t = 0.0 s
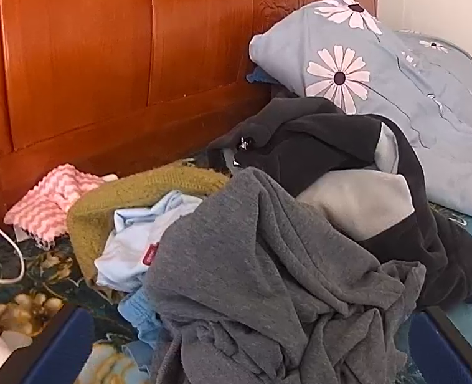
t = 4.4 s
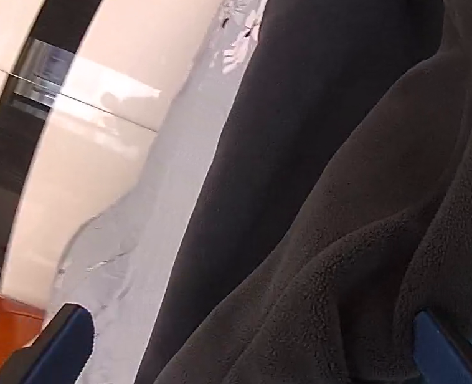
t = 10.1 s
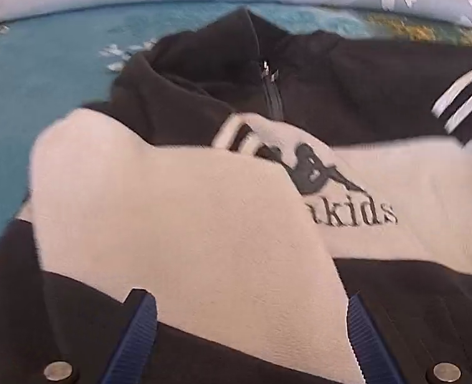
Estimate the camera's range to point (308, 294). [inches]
7.8 inches

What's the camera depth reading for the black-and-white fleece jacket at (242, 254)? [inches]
8.5 inches

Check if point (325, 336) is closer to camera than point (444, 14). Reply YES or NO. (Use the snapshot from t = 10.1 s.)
YES

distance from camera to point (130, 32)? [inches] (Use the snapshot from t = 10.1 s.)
19.0 inches

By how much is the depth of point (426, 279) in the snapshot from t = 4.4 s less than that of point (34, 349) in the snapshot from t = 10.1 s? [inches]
2.9 inches

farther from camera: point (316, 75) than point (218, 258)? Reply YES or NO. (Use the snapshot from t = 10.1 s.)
YES

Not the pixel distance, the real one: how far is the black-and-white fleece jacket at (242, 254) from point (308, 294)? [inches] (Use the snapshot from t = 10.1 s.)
1.7 inches

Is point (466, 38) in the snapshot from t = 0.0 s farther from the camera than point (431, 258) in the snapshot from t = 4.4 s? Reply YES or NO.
YES

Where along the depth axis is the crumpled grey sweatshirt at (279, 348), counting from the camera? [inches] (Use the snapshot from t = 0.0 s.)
9.5 inches

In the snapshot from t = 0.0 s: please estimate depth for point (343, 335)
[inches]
10.7 inches

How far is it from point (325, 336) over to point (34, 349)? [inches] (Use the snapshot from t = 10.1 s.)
6.1 inches

